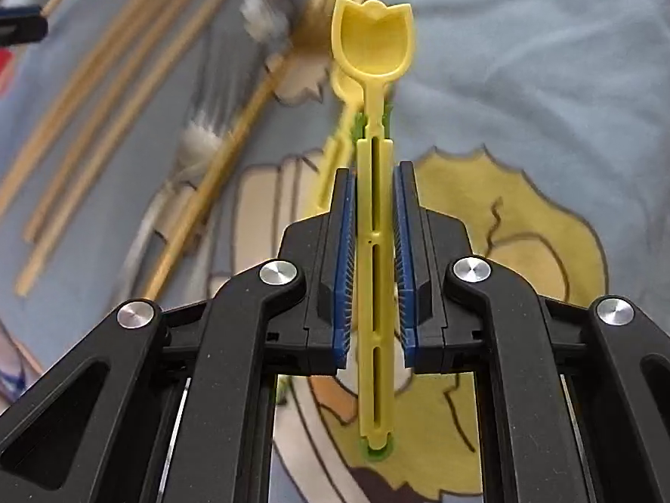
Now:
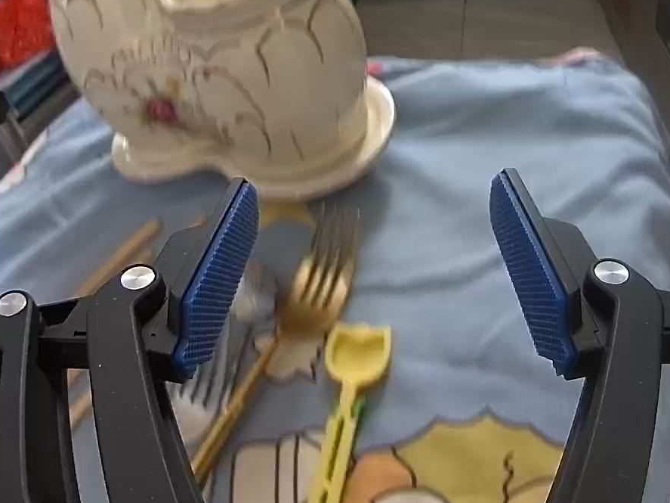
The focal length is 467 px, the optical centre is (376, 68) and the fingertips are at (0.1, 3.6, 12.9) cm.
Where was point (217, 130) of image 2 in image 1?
out of view
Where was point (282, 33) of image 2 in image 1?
out of view
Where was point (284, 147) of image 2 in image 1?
out of view
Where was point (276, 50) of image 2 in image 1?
out of view
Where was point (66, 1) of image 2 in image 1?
out of view
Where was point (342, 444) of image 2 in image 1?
[338, 167]
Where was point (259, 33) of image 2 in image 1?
out of view
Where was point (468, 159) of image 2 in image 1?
out of view
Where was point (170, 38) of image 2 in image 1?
out of view
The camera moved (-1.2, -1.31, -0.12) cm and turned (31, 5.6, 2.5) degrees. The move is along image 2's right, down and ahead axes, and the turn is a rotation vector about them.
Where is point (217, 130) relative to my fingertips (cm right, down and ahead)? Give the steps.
Same point in image 1: out of view, so can't triangulate
Depth by eye ~ 20.0 cm
Right of the camera ~ -7.1 cm
Down from the camera ~ 2.8 cm
From the fingertips = (right, down, depth) - fingertips = (-7.1, 2.8, 20.0) - (0.1, 3.6, 12.9) = (-7.2, -0.8, 7.1) cm
Between the fingers? no
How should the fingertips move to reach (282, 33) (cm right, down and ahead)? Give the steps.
Same point in image 1: out of view, so can't triangulate
Depth by eye ~ 18.1 cm
Right of the camera = (x - centre x) * depth / focal length = (282 - 376) * 18.1 / 467 = -3.6 cm
Down from the camera = (y - centre y) * depth / focal length = (33 - 68) * 18.1 / 467 = -1.4 cm
From the fingertips = (right, down, depth) - fingertips = (-3.6, -1.4, 18.1) - (0.1, 3.6, 12.9) = (-3.7, -5.0, 5.2) cm
Between the fingers? no
